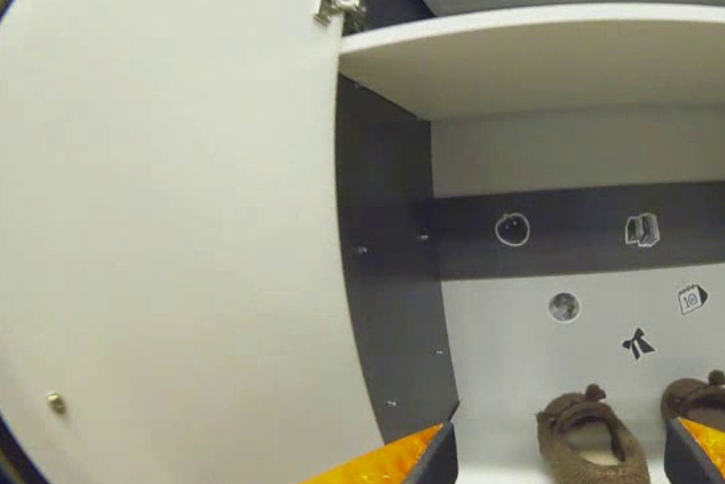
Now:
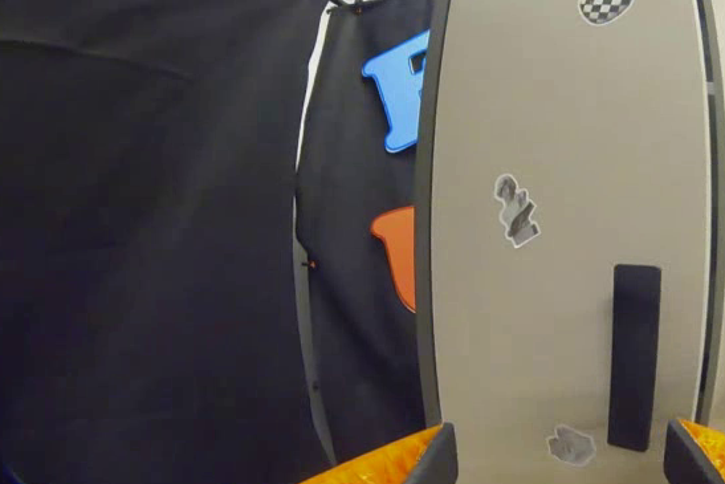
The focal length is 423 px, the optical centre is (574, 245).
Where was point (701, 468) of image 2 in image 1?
on the gripper
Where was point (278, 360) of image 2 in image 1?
hidden
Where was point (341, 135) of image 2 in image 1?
hidden
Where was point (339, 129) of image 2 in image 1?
hidden
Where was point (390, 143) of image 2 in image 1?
hidden
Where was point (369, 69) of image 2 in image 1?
hidden
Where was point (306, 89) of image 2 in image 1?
hidden
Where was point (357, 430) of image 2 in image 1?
hidden
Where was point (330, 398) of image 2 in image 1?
hidden
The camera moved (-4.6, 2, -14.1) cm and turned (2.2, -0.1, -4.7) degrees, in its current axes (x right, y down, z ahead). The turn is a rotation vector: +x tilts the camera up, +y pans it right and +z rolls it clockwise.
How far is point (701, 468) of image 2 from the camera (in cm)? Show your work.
Same point in image 1: it moves with the camera, so can't triangulate
Estimated depth ≈ 10.7 cm
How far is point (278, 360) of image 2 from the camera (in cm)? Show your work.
Same point in image 1: hidden, so can't triangulate
Estimated depth ≈ 83.8 cm
